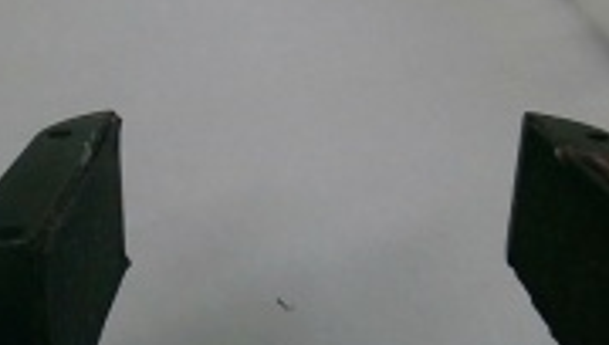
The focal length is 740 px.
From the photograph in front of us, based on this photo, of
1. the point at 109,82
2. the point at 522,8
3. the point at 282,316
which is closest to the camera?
the point at 282,316

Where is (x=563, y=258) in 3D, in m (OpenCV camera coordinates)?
(0.031, 0.010, 0.094)

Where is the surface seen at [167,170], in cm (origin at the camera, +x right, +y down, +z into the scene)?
(-3.5, -0.1, 18.3)

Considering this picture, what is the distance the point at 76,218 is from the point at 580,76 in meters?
0.17

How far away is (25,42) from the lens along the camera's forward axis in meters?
0.20

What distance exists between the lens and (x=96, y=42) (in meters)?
0.20

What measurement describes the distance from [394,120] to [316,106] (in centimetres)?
2.1

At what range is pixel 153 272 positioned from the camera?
168 millimetres

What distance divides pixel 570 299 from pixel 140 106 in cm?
13.0

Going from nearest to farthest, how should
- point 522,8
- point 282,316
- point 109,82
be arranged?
point 282,316, point 109,82, point 522,8

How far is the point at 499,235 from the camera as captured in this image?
0.592 feet

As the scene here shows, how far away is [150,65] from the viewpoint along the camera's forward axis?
201 mm

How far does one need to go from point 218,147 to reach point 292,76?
3.1cm

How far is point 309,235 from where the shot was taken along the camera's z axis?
17.6 centimetres

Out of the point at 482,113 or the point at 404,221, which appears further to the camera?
the point at 482,113

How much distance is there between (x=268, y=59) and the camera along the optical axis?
0.674 feet

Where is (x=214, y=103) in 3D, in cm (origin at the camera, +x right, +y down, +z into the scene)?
(-2.4, -1.9, 19.6)

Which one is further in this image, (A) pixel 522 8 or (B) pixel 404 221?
(A) pixel 522 8

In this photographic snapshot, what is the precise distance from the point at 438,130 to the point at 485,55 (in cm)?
3.2

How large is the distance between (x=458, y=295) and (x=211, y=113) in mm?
77

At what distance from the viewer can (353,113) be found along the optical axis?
197 mm

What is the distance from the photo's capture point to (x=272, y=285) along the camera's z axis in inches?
6.62
